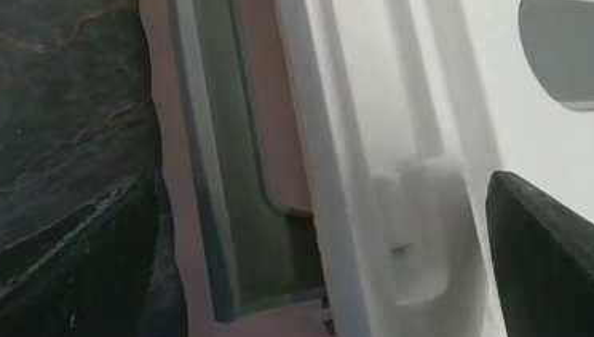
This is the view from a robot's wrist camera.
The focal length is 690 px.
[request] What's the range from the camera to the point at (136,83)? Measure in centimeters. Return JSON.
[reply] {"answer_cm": 28.5}
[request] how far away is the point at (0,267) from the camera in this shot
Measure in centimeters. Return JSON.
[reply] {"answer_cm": 9.8}
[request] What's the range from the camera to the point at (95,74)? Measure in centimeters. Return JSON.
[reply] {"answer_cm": 27.6}
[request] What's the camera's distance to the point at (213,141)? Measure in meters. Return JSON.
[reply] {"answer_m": 0.139}
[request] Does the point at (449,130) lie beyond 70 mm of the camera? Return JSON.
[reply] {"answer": true}
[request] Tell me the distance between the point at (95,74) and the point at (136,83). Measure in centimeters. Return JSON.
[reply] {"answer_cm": 1.7}
